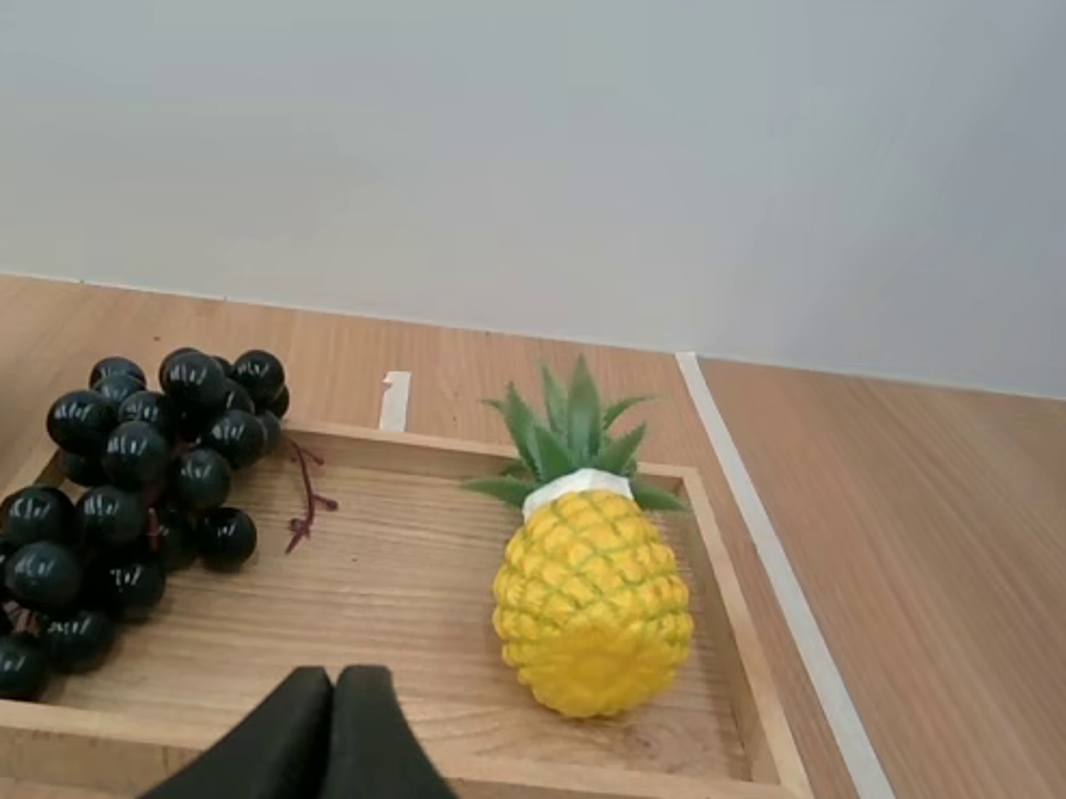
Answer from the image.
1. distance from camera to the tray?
From the look of it, the tray is 0.288 meters from the camera.
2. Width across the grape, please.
The physical width of the grape comes out to 0.020 meters.
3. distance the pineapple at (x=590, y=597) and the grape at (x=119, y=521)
Measured in 3D, the distance from the pineapple to the grape is 0.140 meters.
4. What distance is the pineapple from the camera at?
From the look of it, the pineapple is 0.228 meters from the camera.
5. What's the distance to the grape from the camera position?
The grape has a depth from the camera of 0.251 meters.
